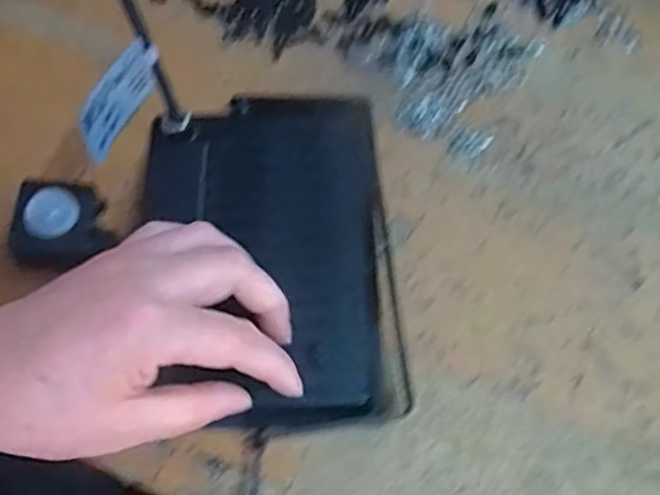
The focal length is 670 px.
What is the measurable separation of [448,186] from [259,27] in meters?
0.165

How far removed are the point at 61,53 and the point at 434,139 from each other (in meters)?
0.240

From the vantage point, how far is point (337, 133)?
377mm

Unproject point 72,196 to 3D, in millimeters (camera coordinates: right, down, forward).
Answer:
(-124, -24, 321)

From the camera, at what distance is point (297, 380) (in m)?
0.291

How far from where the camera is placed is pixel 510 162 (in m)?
0.395

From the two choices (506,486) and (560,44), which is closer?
(506,486)

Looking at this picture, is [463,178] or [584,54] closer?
[463,178]

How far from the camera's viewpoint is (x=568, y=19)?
440 millimetres

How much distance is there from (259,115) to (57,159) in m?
0.124

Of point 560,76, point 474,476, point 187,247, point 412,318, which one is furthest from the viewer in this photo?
point 560,76

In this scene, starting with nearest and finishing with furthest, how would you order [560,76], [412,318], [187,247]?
1. [187,247]
2. [412,318]
3. [560,76]

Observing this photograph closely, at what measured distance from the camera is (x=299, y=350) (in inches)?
12.67

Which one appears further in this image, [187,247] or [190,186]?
[190,186]

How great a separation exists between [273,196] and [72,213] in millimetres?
103

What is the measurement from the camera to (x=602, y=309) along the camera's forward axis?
0.356 metres

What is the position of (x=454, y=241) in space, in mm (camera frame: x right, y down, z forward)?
(70, -4, 376)

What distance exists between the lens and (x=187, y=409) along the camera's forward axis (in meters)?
0.275

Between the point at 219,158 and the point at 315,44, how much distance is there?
11.5 cm

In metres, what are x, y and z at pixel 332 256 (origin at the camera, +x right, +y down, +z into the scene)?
(0.002, 0.005, 0.352)

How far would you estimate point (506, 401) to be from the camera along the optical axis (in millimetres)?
337

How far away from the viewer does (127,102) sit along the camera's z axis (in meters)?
0.316

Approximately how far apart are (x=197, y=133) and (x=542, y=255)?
205 millimetres
